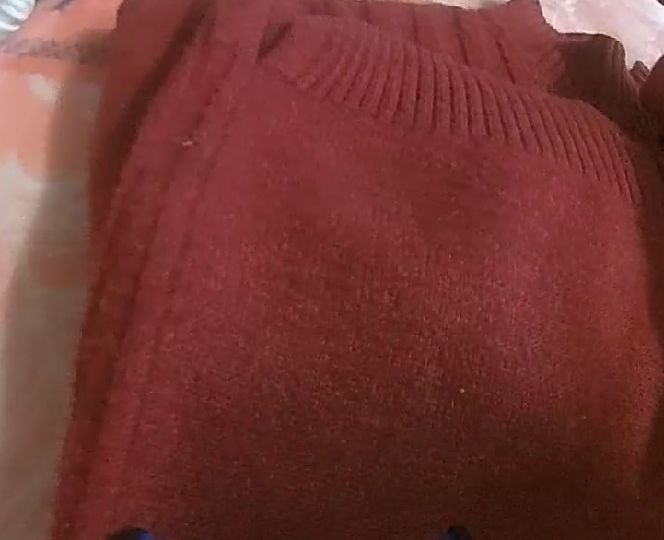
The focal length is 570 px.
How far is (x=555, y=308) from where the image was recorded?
0.16m

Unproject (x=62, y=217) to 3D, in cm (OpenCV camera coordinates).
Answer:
(-8.8, -2.1, 17.3)

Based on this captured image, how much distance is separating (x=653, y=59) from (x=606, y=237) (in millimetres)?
305

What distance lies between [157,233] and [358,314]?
56mm

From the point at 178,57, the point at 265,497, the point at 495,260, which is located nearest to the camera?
the point at 265,497

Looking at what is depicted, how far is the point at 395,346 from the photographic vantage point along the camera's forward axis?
143mm

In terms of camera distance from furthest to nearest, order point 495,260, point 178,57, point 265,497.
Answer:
point 178,57, point 495,260, point 265,497

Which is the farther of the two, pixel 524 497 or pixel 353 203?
pixel 353 203

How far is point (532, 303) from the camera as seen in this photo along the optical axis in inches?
6.23

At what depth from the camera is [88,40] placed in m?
0.23

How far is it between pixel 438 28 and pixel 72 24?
0.17 metres

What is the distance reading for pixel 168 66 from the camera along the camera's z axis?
18.5 centimetres

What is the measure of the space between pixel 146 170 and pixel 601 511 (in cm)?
15.8

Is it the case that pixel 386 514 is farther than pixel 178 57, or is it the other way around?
pixel 178 57

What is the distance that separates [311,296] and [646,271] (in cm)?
12.6

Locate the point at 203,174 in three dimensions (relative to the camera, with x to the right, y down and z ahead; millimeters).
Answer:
(-35, -28, 156)

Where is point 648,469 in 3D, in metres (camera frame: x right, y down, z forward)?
(0.096, 0.054, 0.142)

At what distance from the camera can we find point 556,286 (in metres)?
0.17

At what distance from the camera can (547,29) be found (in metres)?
0.30

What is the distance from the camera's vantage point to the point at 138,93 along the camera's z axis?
0.593 feet

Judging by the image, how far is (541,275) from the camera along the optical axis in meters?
0.17

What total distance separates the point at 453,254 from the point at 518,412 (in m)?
0.05
